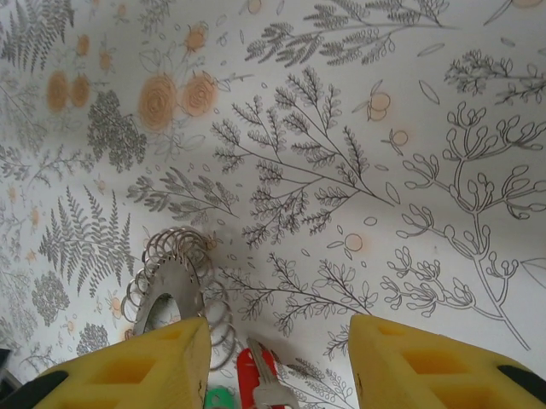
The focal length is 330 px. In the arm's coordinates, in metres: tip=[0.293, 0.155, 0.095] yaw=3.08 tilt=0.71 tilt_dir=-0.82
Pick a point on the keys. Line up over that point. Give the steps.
Keys: pixel (257, 378)
Going straight down, the gripper lands at: (367, 277)
Offset right in the image ~ -0.058 m
Offset up in the image ~ -0.059 m
Image right, in the arm's axes = (cos(yaw), sin(yaw)) = (cos(3.08), sin(3.08)) = (-0.998, 0.062)
Image up, in the arm's axes = (-sin(yaw), cos(yaw)) = (-0.062, -0.998)
Move = offset right * image right + offset up * image up = -0.058 * (-0.998, 0.062) + (-0.059) * (-0.062, -0.998) = (0.062, 0.055) m
Target = tip + move = (0.293, 0.155) + (0.062, 0.055) = (0.355, 0.210) m
Length of the move = sqrt(0.062**2 + 0.055**2) = 0.083 m
Lined up before the move (within 0.02 m)? 0.083 >= 0.02, so no
